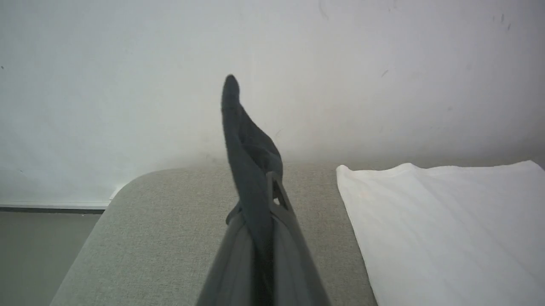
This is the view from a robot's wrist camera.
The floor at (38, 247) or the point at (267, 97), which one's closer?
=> the point at (267, 97)
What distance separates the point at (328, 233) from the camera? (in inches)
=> approximately 11.1 in
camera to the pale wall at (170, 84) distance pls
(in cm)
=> approximately 42.0 cm
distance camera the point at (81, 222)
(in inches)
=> approximately 24.8 in
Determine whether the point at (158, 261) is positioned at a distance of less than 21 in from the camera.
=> yes
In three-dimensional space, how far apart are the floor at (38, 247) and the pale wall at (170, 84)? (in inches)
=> approximately 24.8 in
